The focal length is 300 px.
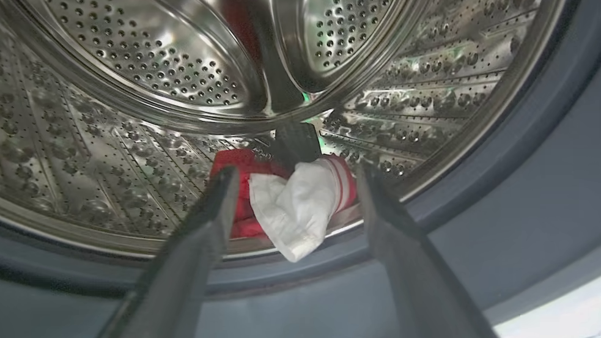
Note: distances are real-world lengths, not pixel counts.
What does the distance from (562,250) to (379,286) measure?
0.102m

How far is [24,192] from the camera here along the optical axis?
0.183m

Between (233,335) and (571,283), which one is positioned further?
(233,335)

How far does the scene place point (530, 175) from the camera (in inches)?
6.02

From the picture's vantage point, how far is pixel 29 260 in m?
0.163

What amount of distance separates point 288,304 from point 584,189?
0.581 ft

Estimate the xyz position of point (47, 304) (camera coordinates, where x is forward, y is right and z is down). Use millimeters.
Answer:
(158, -134, 72)

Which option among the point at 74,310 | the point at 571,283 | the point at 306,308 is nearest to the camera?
the point at 571,283

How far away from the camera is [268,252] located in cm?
23.7

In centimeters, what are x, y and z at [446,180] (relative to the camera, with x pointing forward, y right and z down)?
(20.1, 9.8, 0.7)

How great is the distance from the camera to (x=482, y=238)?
17.1 centimetres

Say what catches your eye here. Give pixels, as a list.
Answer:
- red-white garment (293, 213)
- drum (98, 128)

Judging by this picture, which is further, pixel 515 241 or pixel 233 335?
pixel 233 335

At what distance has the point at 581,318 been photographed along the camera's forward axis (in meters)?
0.180

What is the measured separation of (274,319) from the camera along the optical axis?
0.665 ft

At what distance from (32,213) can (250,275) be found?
14.5 centimetres

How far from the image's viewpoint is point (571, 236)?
0.131 m
